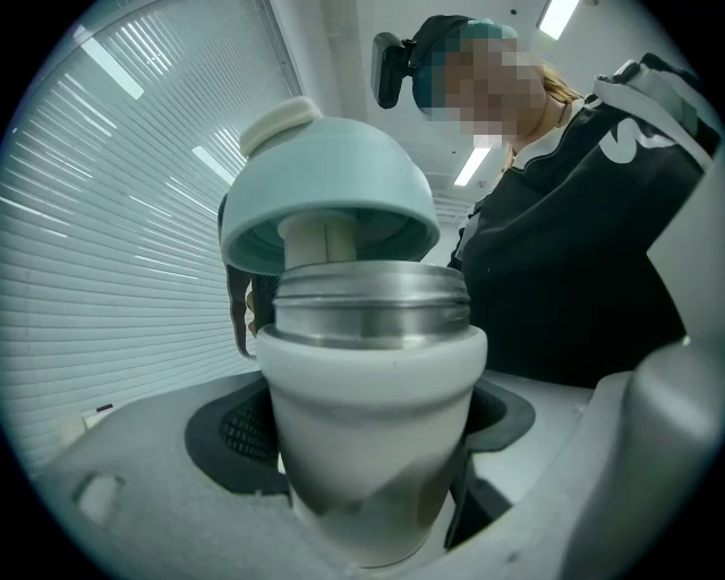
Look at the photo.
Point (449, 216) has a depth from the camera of 9.7 feet.
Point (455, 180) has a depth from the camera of 6.8 feet.
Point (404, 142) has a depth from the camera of 6.6 feet.
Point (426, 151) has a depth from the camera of 7.0 feet.
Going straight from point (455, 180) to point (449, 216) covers 3.1 feet.
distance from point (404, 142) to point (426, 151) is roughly 1.2 feet
